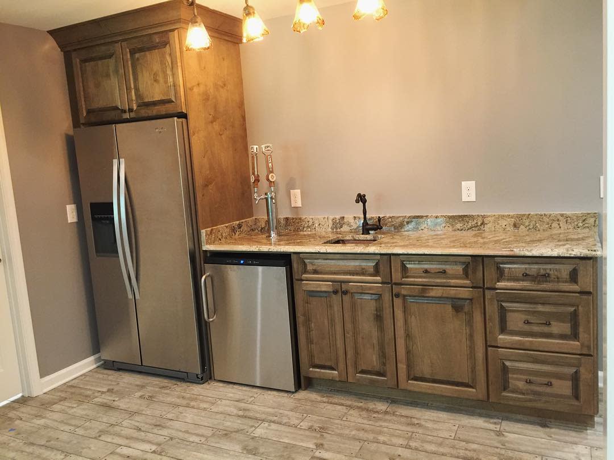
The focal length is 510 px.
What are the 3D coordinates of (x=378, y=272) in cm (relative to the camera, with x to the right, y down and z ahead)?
(38, 23, 272)

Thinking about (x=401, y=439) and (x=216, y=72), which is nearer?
(x=401, y=439)

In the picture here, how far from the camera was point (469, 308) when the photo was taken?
8.27ft

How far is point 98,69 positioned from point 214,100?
0.77 m

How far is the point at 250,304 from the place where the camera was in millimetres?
3062

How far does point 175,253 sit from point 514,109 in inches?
85.5

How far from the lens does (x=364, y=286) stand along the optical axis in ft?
9.03

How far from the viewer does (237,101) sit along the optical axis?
11.6 ft

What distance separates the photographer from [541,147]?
2.83m

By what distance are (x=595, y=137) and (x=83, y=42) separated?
311 centimetres

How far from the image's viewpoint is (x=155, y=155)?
3.12 metres

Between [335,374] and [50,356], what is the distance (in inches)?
75.3

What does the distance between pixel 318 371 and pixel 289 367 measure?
175mm

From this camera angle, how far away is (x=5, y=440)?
9.02ft

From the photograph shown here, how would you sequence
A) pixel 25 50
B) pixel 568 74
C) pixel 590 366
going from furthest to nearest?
pixel 25 50 → pixel 568 74 → pixel 590 366

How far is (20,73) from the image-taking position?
3197 millimetres

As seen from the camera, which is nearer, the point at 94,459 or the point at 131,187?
the point at 94,459

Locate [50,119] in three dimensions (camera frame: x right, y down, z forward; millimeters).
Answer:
(-1702, -733, 3385)

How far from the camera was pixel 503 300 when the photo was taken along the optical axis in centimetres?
244

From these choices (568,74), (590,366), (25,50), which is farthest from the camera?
(25,50)

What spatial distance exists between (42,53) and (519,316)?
3268 mm

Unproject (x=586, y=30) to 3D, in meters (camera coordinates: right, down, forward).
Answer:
(1.45, -1.04, 2.64)

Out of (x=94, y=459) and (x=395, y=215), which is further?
(x=395, y=215)
